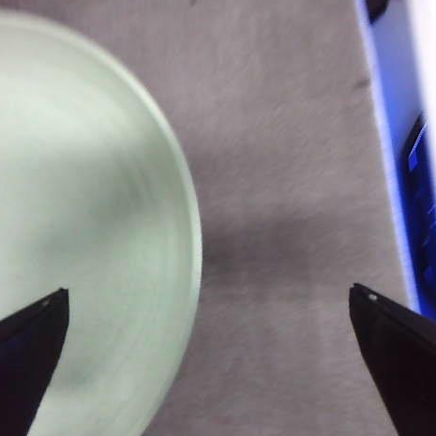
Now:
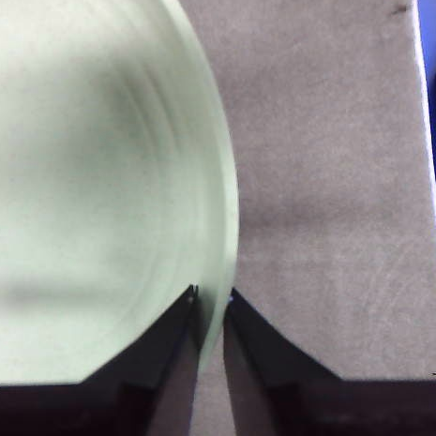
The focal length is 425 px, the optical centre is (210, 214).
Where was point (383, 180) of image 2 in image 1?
[354, 220]
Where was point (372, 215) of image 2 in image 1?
[347, 251]
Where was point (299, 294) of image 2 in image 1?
[284, 326]
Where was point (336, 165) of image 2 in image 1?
[314, 208]
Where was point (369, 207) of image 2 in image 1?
[344, 244]
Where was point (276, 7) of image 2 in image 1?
[261, 78]
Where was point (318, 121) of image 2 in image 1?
[298, 170]
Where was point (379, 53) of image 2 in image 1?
[347, 116]
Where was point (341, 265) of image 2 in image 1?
[322, 297]
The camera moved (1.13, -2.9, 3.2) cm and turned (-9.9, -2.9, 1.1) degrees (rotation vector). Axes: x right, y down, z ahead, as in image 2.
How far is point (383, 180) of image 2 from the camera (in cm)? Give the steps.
Same point in image 1: (354, 220)
Lens distortion: small
With the camera's turn undone = (354, 220) rotated by (9.9, 2.9, -1.1) degrees = (380, 142)
Shift in y = 142 - 180 = -38 px
Pixels from centre = 142 - 214 = -72 px
Depth = (focal length · move down - pixels from centre · move ahead) / shift = (425 · (-2.9) - (-72) · 3.2) / (-38) = (-1232.5 - (-230.4)) / (-38) = -1002.1 / (-38) = 26.4 cm
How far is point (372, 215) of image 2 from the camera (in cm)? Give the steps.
Same point in image 1: (347, 251)
Lens distortion: small
With the camera's turn undone = (347, 251) rotated by (9.9, 2.9, -1.1) degrees = (371, 174)
Shift in y = 174 - 215 = -41 px
Pixels from centre = 174 - 214 = -40 px
Depth = (focal length · move down - pixels from centre · move ahead) / shift = (425 · (-2.9) - (-40) · 3.2) / (-41) = (-1232.5 - (-128)) / (-41) = -1104.5 / (-41) = 26.9 cm
